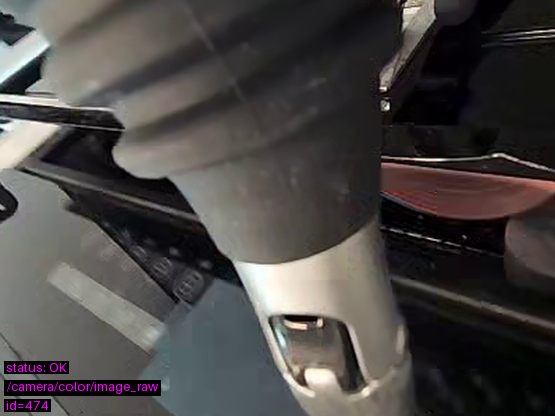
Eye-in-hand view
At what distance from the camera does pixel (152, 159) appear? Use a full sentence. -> Measured from the camera, pixel (152, 159) is 7.3 centimetres away.
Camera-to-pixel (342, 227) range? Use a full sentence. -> Pixel (342, 227) lies at roughly 8.1 centimetres from the camera.
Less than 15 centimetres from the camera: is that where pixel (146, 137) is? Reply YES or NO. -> YES
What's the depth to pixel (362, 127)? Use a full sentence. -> The range from the camera to pixel (362, 127) is 7.5 centimetres.
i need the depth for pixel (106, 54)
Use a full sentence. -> The camera is separated from pixel (106, 54) by 6.2 centimetres.
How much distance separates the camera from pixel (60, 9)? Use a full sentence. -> The distance between the lens and pixel (60, 9) is 5.9 centimetres.
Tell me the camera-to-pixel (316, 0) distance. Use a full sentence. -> From where the picture was taken, pixel (316, 0) is about 6.2 centimetres away.
